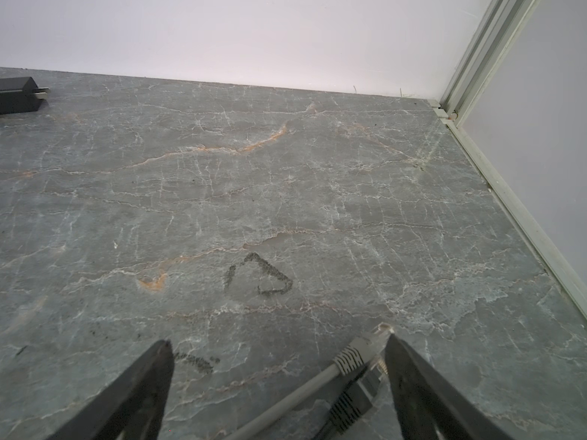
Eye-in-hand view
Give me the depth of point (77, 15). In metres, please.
About 0.327 metres from the camera.

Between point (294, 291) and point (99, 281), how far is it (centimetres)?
Close to 14.0 centimetres.

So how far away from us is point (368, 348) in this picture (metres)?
Point (368, 348) sits about 0.167 metres away.

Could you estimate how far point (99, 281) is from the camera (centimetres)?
About 17.4 centimetres from the camera.

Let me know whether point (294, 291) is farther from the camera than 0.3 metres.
No

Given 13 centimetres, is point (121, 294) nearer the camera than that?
No

